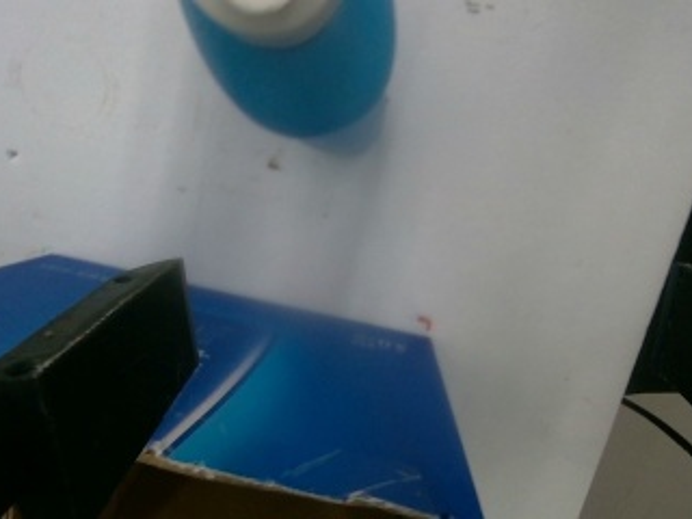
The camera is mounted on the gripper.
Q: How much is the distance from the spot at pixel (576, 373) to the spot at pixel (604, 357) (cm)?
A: Approximately 2.1 centimetres.
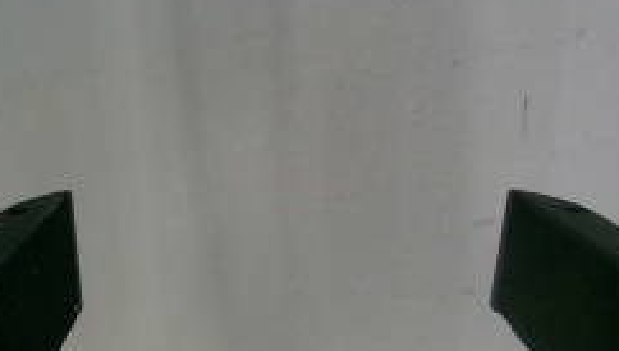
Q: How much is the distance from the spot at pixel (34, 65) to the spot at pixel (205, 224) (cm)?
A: Approximately 7.6 centimetres.
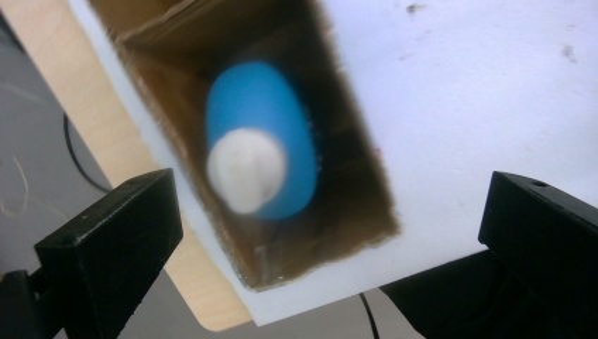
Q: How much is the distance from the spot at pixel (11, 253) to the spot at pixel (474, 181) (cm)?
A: Approximately 167.8 centimetres.
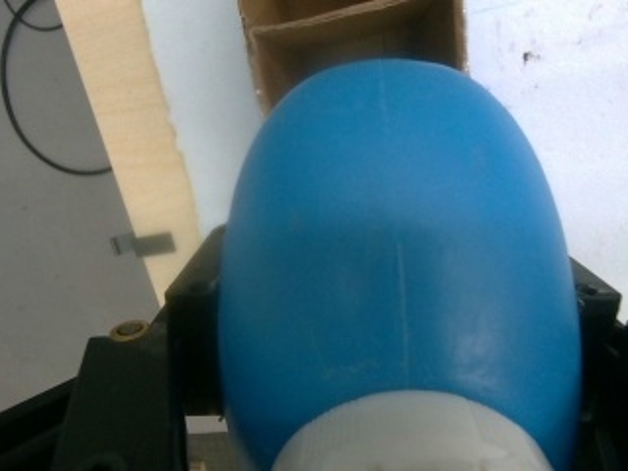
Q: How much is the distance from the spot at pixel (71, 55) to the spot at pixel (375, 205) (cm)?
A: Approximately 122.4 centimetres.
